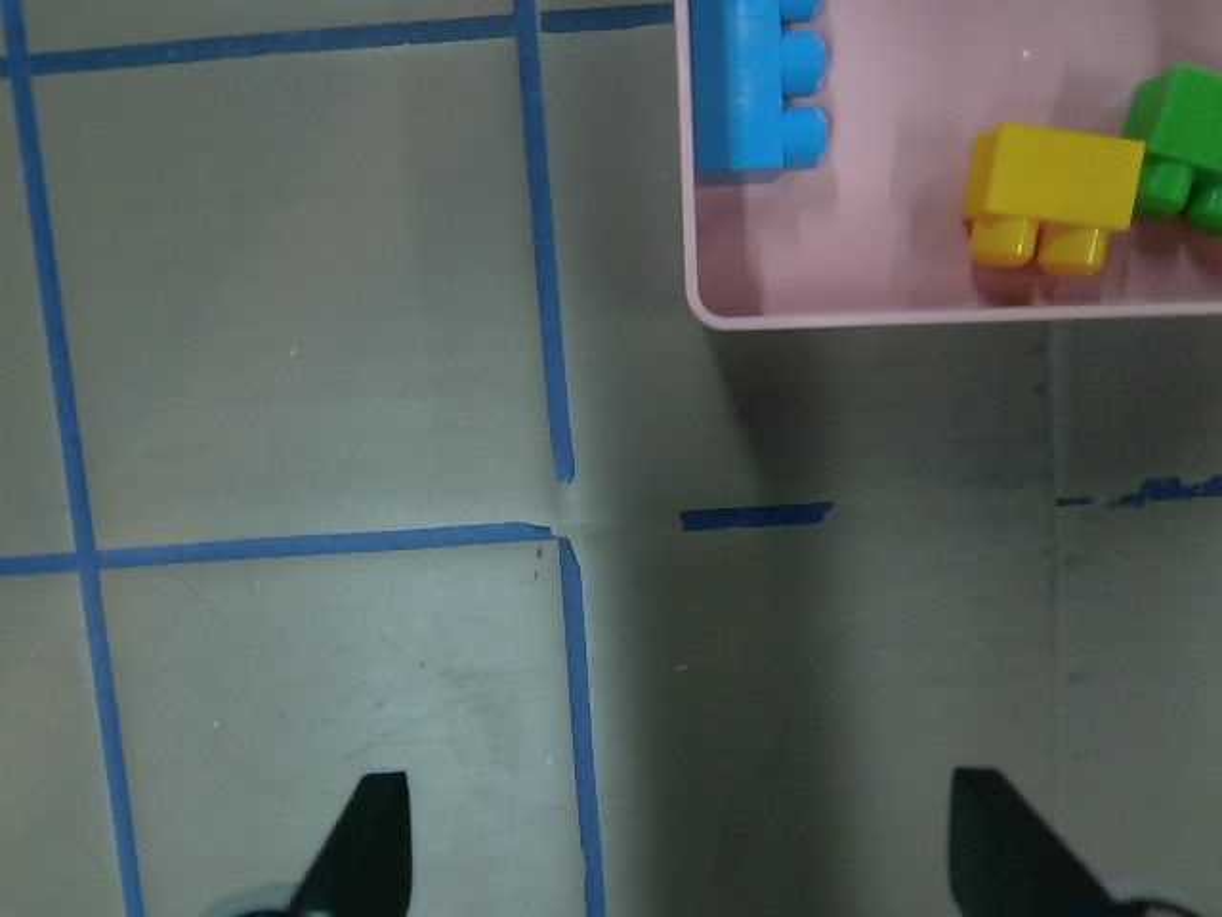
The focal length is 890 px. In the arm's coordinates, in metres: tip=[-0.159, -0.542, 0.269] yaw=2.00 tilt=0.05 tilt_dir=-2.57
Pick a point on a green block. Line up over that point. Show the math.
Green block: at (1177, 106)
Where the gripper would land: (649, 540)
Offset right in the picture ≈ 0.230 m
Offset up in the picture ≈ 0.192 m
Picture right, in the arm's axes = (cos(yaw), sin(yaw)) = (cos(2.00), sin(2.00)) = (-0.416, 0.909)
Picture up, in the arm's axes = (-sin(yaw), cos(yaw)) = (-0.909, -0.416)
Move = offset right * picture right + offset up * picture up = 0.230 * (-0.416, 0.909) + 0.192 * (-0.909, -0.416) = (-0.270, 0.129) m
Goal = tip + move = (-0.159, -0.542) + (-0.270, 0.129) = (-0.429, -0.413) m
Distance to move = sqrt((-0.270)^2 + 0.129^2) = 0.299 m
Already lined up (within 0.02 m)? 0.299 >= 0.02, so no
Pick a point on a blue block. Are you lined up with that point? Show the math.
Blue block: at (753, 65)
Where the gripper would land: (649, 540)
Offset right in the picture ≈ 0.047 m
Offset up in the picture ≈ 0.213 m
Picture right, in the arm's axes = (cos(yaw), sin(yaw)) = (cos(2.00), sin(2.00)) = (-0.416, 0.909)
Picture up, in the arm's axes = (-sin(yaw), cos(yaw)) = (-0.909, -0.416)
Move = offset right * picture right + offset up * picture up = 0.047 * (-0.416, 0.909) + 0.213 * (-0.909, -0.416) = (-0.213, -0.046) m
Goal = tip + move = (-0.159, -0.542) + (-0.213, -0.046) = (-0.372, -0.588) m
Distance to move = sqrt((-0.213)^2 + (-0.046)^2) = 0.218 m
Lined up (within 0.02 m)? 0.218 >= 0.02, so no
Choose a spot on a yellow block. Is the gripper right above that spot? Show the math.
Yellow block: at (1062, 186)
Where the gripper would land: (649, 540)
Offset right in the picture ≈ 0.181 m
Offset up in the picture ≈ 0.159 m
Picture right, in the arm's axes = (cos(yaw), sin(yaw)) = (cos(2.00), sin(2.00)) = (-0.416, 0.909)
Picture up, in the arm's axes = (-sin(yaw), cos(yaw)) = (-0.909, -0.416)
Move = offset right * picture right + offset up * picture up = 0.181 * (-0.416, 0.909) + 0.159 * (-0.909, -0.416) = (-0.220, 0.098) m
Goal = tip + move = (-0.159, -0.542) + (-0.220, 0.098) = (-0.379, -0.444) m
Distance to move = sqrt((-0.220)^2 + 0.098^2) = 0.241 m
Lined up (within 0.02 m)? 0.241 >= 0.02, so no
